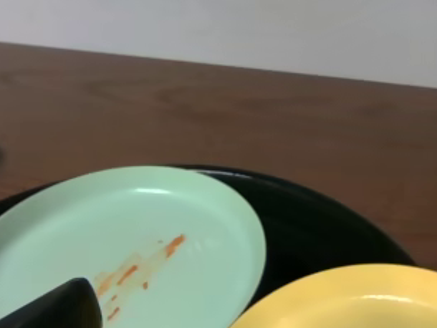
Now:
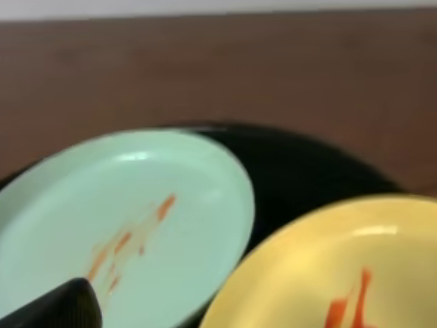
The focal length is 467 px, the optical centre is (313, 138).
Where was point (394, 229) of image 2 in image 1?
[403, 300]
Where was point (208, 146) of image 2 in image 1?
[223, 191]
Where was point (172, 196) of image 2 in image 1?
[182, 236]
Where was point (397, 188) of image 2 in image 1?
[409, 260]
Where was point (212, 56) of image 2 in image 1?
[237, 108]
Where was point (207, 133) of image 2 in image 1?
[223, 179]
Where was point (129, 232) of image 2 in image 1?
[135, 265]
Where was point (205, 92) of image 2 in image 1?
[226, 141]
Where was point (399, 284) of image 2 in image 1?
out of view
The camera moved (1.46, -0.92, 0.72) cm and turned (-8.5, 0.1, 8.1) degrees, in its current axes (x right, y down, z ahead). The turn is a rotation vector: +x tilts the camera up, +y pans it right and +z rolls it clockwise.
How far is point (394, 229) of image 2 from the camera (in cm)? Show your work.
In image 1: (403, 300)
Lens distortion: small
Without the rotation = (403, 300) rotated by (8.5, -0.1, -8.1) degrees = (415, 212)
Disparity in x = 415 − 394 = 21 px
Pixels from centre = 415 − 313 = 102 px
Depth = (focal length × move right − pixels from centre × move ahead) ÷ disparity = (467 × 1.46 − 102 × 0.72) ÷ 21 = (681.82 − 73.44) ÷ 21 = 608.38 ÷ 21 = 29.0 cm
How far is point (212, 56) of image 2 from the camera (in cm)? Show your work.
In image 1: (237, 108)
Lens distortion: small
Without the rotation = (237, 108) rotated by (8.5, -0.1, -8.1) degrees = (226, 49)
Disparity in x = 226 − 212 = 14 px
Pixels from centre = 226 − 313 = -87 px
Depth = (focal length × move right − pixels from centre × move ahead) ÷ disparity = (467 × 1.46 − (-87) × 0.72) ÷ 14 = (681.82 − (-62.64)) ÷ 14 = 744.46 ÷ 14 = 53.2 cm
